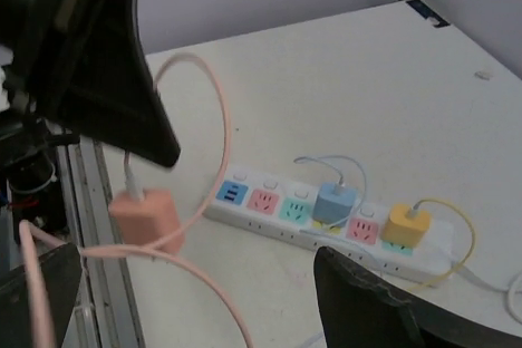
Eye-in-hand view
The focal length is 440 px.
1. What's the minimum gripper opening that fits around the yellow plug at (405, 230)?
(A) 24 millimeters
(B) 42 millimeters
B
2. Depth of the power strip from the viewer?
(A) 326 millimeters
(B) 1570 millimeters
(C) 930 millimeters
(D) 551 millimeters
D
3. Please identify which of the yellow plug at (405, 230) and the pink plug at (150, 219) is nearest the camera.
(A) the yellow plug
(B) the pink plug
B
